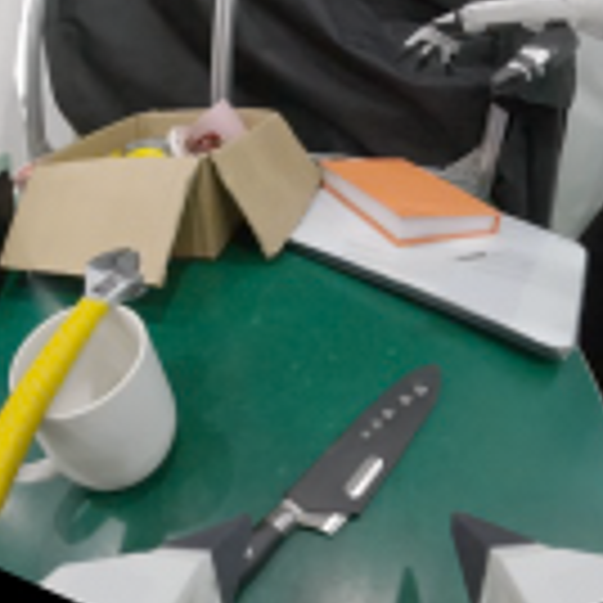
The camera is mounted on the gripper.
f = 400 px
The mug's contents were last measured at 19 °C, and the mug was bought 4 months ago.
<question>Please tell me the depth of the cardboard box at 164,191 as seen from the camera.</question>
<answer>Approx. 33.0 centimetres</answer>
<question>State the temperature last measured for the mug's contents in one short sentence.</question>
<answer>The mug's contents were last measured at 19 °C.</answer>
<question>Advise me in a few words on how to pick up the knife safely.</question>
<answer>Grip the handle, avoiding the blade.</answer>
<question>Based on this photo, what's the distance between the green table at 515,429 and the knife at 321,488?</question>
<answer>Approx. 15.1 centimetres</answer>
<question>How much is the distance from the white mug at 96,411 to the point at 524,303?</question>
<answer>Approx. 35.7 centimetres</answer>
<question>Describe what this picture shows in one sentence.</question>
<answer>A green table holds a white mug, a dark knife, an open cardboard box, a yellow-handled tool and an orange book on a silver, laptop-like object.</answer>
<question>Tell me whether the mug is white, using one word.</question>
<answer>Yes</answer>
